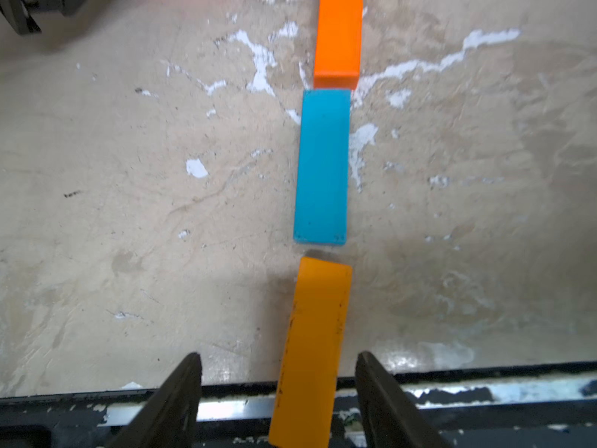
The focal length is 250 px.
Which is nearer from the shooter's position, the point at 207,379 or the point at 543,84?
the point at 207,379

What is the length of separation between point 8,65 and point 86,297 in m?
0.20

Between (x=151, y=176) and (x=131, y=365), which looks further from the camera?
(x=151, y=176)

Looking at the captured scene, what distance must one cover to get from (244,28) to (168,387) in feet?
0.71

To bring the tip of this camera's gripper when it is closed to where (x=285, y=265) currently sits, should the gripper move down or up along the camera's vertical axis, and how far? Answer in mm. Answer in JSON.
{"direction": "up", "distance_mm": 27}

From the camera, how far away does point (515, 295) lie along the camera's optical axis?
0.485 feet

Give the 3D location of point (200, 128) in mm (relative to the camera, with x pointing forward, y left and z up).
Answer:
(173, 70, 63)

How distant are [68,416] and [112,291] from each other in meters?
0.07

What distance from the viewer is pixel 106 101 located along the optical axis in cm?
18.0

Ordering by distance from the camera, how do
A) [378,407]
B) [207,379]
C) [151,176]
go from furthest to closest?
[151,176], [207,379], [378,407]

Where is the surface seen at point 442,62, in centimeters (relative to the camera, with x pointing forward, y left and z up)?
(17.7, -9.5, 10.0)

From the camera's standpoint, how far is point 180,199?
0.16 meters

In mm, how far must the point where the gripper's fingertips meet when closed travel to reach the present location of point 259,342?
55

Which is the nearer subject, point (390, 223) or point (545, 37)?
point (390, 223)

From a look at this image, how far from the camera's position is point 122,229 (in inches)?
6.32

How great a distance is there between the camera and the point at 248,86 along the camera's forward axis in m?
0.18

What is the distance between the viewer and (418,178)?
16.2 cm

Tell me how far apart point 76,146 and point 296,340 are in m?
0.20

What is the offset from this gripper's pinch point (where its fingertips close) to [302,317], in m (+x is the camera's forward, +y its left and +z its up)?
(0.038, -0.010, 0.005)

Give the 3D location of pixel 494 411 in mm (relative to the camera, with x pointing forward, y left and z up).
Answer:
(137, -98, -89)

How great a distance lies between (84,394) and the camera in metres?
0.14

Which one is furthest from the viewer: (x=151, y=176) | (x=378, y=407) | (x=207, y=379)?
(x=151, y=176)

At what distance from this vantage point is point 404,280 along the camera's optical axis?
0.15 meters

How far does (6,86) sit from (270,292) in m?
0.27

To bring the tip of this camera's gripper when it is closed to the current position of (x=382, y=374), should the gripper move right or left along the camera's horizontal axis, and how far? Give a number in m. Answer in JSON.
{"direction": "right", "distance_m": 0.034}

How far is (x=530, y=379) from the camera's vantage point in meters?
0.14

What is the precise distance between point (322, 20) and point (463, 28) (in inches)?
3.81
